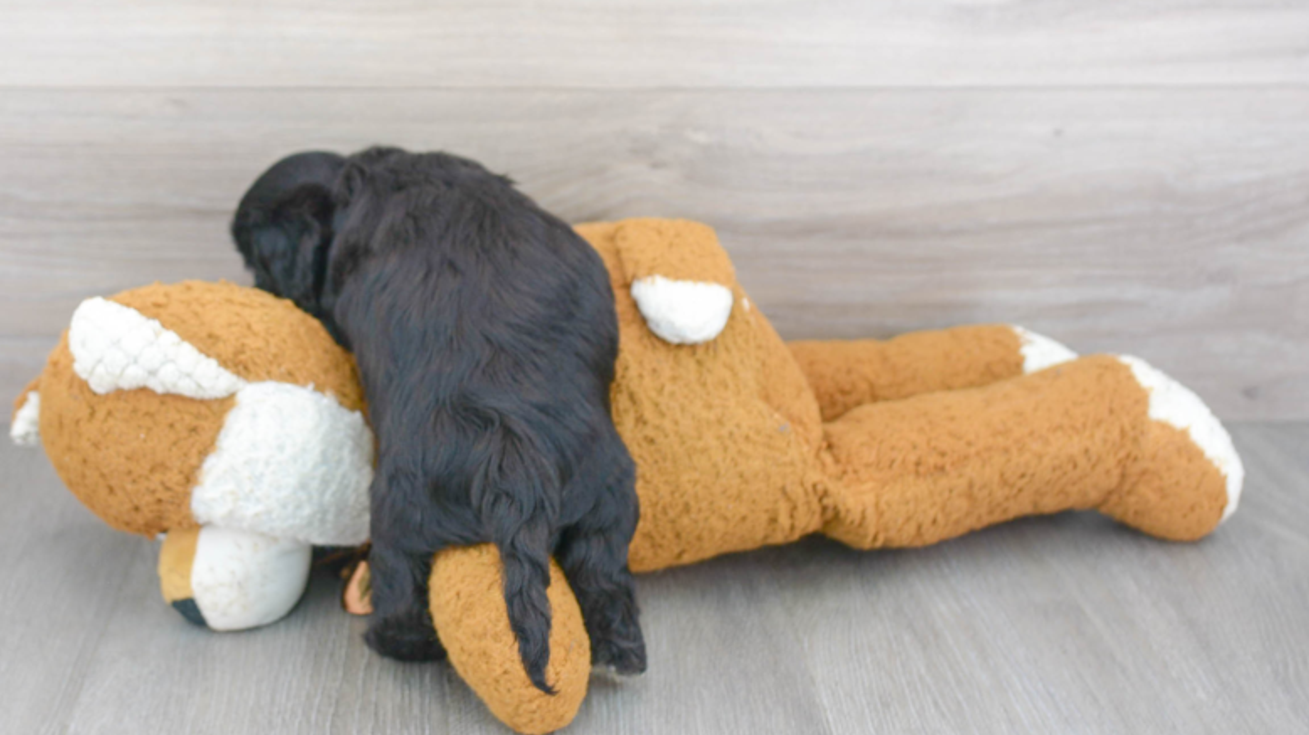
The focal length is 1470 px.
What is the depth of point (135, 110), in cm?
86.3
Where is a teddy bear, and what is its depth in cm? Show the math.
Position in the image: (685, 412)
Endpoints: (21, 438), (1224, 438)
Size in pixels = 1224 - 21 = 1203 px
Real size: about 59.5 cm
Depth = focal length * real size / size in pixels = 1470 * 59.5 / 1203 = 72.7 cm
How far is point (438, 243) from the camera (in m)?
0.68
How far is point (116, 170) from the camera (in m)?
0.88
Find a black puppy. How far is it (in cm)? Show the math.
Position in the image: (465, 380)
Endpoints: (359, 153), (596, 663)
Size in pixels = sqrt((596 - 359)^2 + (663 - 153)^2) = 562 px
Real size: about 25.3 cm
Depth = focal length * real size / size in pixels = 1470 * 25.3 / 562 = 66.2 cm
